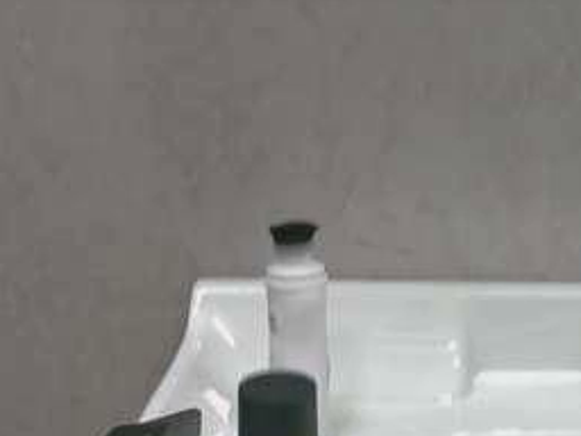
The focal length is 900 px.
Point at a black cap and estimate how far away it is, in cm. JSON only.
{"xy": [278, 400], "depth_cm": 36.1}
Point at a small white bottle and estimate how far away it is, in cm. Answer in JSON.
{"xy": [298, 278], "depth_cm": 55.8}
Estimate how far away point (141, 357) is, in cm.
74.6
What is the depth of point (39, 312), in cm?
73.7
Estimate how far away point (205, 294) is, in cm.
70.4
